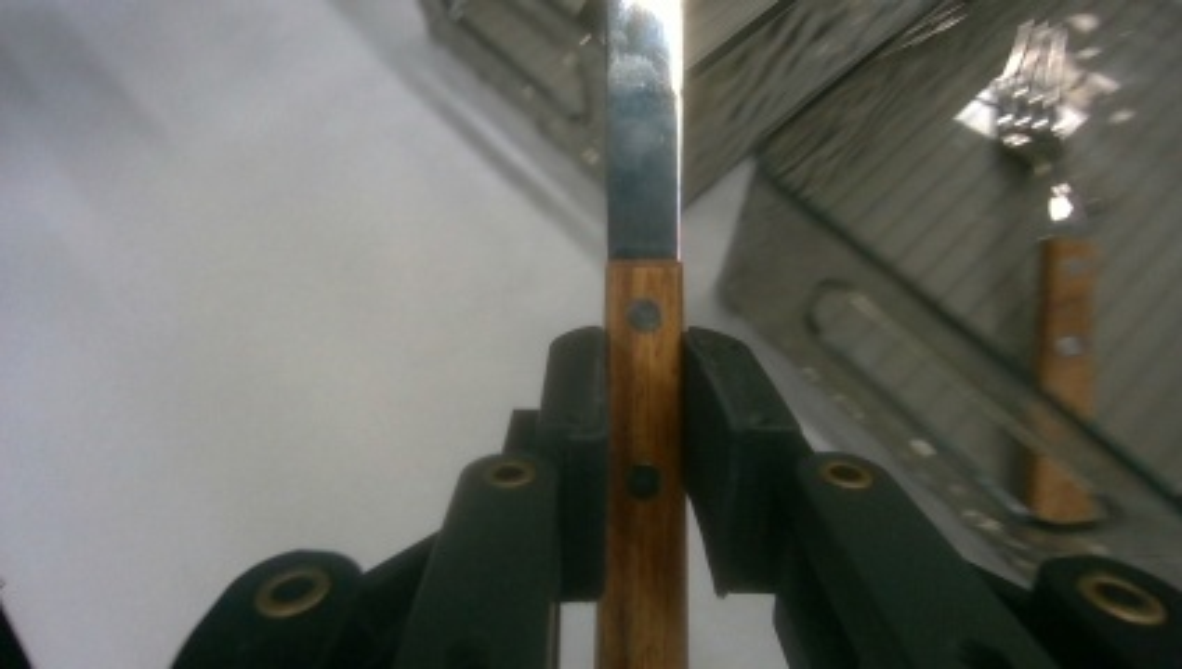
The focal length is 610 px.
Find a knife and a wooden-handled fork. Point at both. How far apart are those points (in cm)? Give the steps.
Knife: at (642, 419), depth ≈ 8.6 cm
Wooden-handled fork: at (1069, 366), depth ≈ 20.2 cm
Offset across the image ≈ 15.4 cm
Depth offset = 20.2 − 8.6 = 11.6 cm
Total distance = √(offset across the image² + depth offset²) = √(15.4² + 11.6²) = 19.3 cm
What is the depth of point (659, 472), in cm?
8.5
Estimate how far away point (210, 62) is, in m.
0.273
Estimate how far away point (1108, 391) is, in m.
0.203
